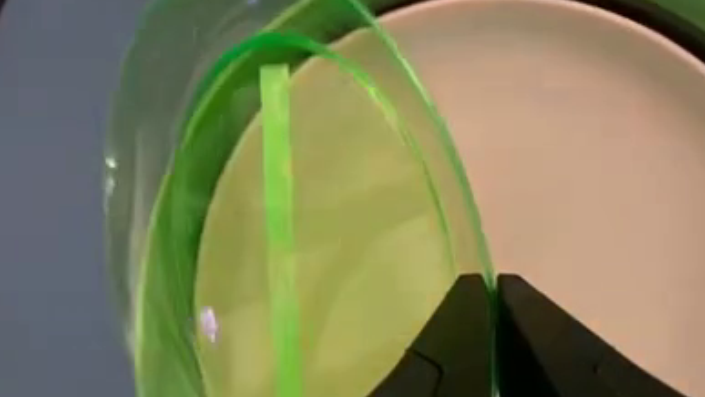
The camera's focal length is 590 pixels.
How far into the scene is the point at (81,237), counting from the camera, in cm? approximately 30.4 cm
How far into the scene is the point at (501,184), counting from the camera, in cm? approximately 18.0 cm
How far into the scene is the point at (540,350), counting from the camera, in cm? approximately 7.0 cm
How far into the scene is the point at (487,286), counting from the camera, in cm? approximately 9.5 cm
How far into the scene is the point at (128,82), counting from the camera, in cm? approximately 29.5 cm
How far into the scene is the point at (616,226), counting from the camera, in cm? approximately 16.7 cm
